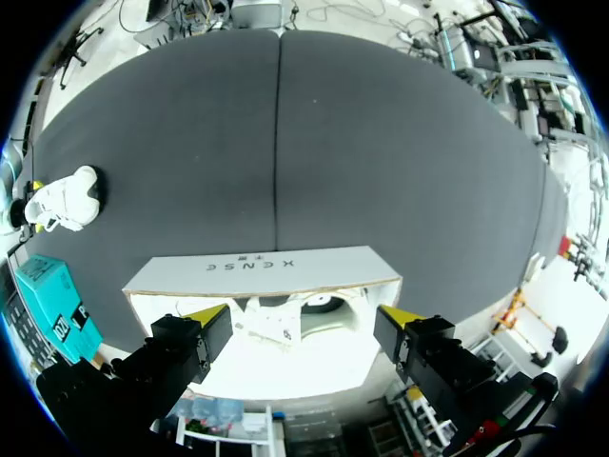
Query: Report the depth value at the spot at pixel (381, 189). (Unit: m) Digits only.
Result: 0.293
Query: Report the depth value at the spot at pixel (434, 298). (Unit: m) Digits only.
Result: 0.407
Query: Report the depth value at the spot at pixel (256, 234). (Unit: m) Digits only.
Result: 0.288
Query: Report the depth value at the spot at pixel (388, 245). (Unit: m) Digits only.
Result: 0.329
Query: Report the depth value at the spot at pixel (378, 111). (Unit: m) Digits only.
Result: 0.250
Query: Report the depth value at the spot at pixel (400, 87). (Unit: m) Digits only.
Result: 0.237
